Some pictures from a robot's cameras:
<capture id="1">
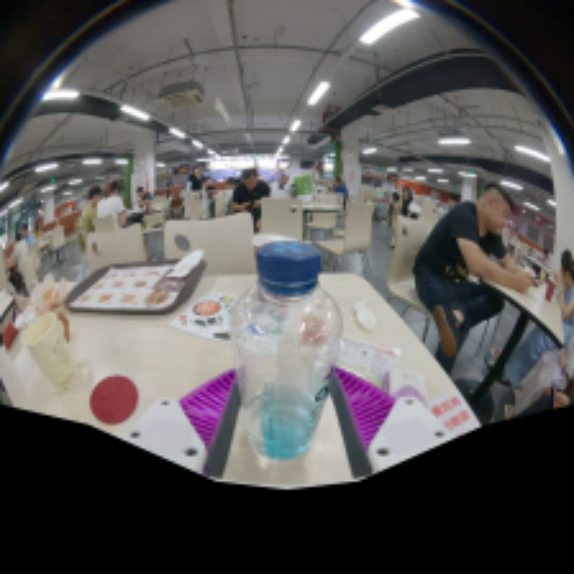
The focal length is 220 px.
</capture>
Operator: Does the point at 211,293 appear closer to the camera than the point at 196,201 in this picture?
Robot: Yes.
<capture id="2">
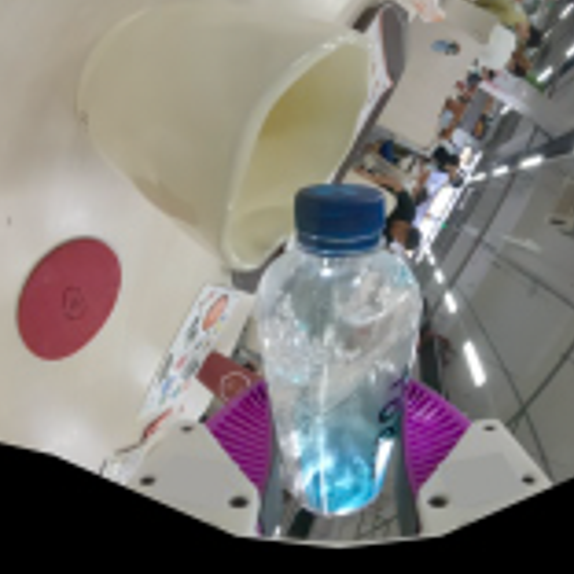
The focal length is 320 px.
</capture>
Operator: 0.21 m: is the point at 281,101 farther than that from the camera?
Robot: No.
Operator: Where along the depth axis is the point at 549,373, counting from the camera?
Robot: I'd estimate 2.77 m.
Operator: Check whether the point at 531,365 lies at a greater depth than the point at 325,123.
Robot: Yes.
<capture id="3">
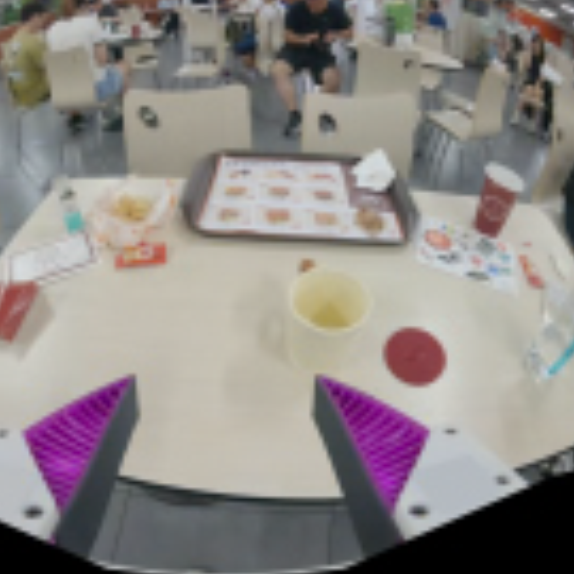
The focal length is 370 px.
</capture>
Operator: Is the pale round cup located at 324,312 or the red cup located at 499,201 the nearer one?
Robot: I'd say the pale round cup.
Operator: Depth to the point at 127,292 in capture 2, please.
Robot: Estimated at 0.23 m.
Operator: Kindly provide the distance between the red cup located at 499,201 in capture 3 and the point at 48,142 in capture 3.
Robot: Straight line: 3.17 m.
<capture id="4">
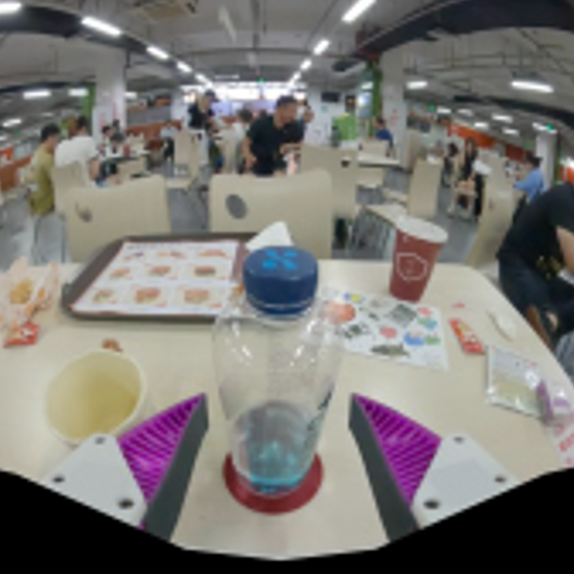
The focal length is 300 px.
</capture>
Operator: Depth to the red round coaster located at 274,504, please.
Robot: 0.20 m or so.
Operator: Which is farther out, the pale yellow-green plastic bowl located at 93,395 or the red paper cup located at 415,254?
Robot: That's the red paper cup.
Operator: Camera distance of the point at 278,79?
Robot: I'd say 6.27 m.
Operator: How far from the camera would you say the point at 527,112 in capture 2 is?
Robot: Approximately 4.41 m.
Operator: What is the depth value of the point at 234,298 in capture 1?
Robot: Maybe 0.47 m.
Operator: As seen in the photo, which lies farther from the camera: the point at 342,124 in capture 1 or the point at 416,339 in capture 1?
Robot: I'd go with the point at 342,124 in capture 1.
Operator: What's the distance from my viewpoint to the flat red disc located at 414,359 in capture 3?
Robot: Roughly 0.47 m from the viewpoint.
